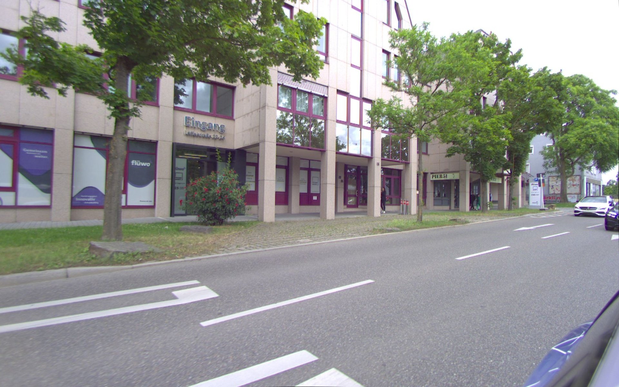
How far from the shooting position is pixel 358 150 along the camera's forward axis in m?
18.2

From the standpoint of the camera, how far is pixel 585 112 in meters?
36.3

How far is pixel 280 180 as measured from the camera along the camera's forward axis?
62.7 feet

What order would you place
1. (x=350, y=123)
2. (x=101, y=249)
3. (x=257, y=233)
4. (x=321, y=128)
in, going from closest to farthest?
(x=101, y=249) < (x=257, y=233) < (x=321, y=128) < (x=350, y=123)

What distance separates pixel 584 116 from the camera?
111ft

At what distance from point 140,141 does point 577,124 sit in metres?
42.3

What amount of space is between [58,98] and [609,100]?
156 ft

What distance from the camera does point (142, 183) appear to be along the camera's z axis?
1459cm

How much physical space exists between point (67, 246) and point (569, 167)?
54.4 meters

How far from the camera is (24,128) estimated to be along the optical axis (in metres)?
12.1

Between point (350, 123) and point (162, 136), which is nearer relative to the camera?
point (162, 136)

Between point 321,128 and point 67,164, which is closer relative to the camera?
point 67,164

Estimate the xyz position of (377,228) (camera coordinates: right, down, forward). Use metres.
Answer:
(2.71, 1.39, 12.03)

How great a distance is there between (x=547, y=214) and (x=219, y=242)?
22.7 m

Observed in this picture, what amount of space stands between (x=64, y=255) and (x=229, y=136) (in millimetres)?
11533

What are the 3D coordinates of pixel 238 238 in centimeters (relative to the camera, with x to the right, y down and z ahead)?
(-202, 140, 960)

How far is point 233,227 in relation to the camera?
38.6 ft

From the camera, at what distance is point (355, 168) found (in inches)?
1021

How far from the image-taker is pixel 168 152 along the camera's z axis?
14892mm

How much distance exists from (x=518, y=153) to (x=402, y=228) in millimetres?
18787

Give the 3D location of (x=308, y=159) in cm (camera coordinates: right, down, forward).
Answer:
(20, -188, 2043)

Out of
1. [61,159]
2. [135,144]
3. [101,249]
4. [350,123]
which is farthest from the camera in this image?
[350,123]

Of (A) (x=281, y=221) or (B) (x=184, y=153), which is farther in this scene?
(B) (x=184, y=153)
